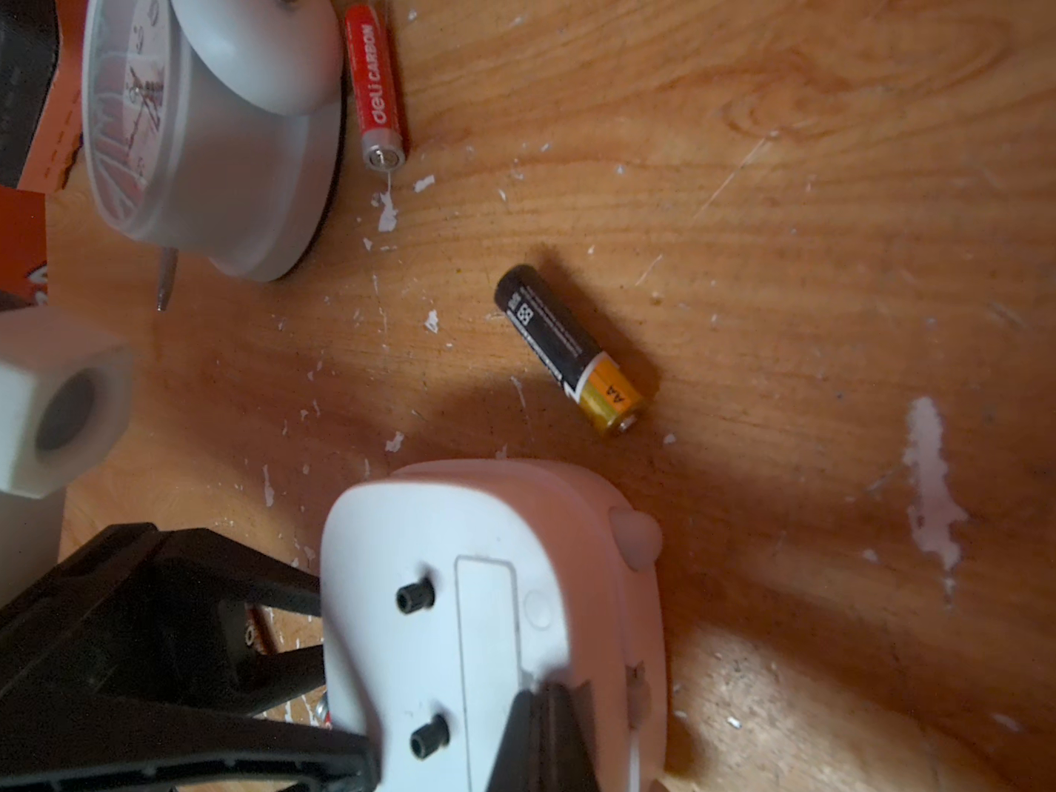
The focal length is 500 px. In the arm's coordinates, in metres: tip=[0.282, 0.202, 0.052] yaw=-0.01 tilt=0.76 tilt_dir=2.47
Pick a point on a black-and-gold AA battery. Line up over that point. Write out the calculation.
Black-and-gold AA battery: at (590, 377)
Going straight down, the gripper lands at: (639, 644)
Offset right in the image ≈ -0.006 m
Offset up in the image ≈ 0.062 m
Image right, in the arm's axes = (cos(yaw), sin(yaw)) = (cos(-0.01), sin(-0.01)) = (1.000, -0.010)
Image up, in the arm's axes = (-sin(yaw), cos(yaw)) = (0.010, 1.000)
Move = offset right · image right + offset up · image up = -0.006 · (1.000, -0.010) + 0.062 · (0.010, 1.000) = (-0.005, 0.062) m
Target = tip + move = (0.282, 0.202) + (-0.005, 0.062) = (0.277, 0.264) m
Distance to move = √((-0.005)² + 0.062²) = 0.062 m
Already lined up (within 0.02 m)? 0.062 ≥ 0.02, so no
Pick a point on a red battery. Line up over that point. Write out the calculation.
Red battery: at (368, 47)
Going straight down, the gripper lands at: (639, 644)
Offset right in the image ≈ -0.091 m
Offset up in the image ≈ 0.166 m
Image right, in the arm's axes = (cos(yaw), sin(yaw)) = (cos(-0.01), sin(-0.01)) = (1.000, -0.010)
Image up, in the arm's axes = (-sin(yaw), cos(yaw)) = (0.010, 1.000)
Move = offset right · image right + offset up · image up = -0.091 · (1.000, -0.010) + 0.166 · (0.010, 1.000) = (-0.089, 0.167) m
Target = tip + move = (0.282, 0.202) + (-0.089, 0.167) = (0.193, 0.369) m
Distance to move = √((-0.089)² + 0.167²) = 0.189 m
Already lined up (within 0.02 m)? 0.189 ≥ 0.02, so no
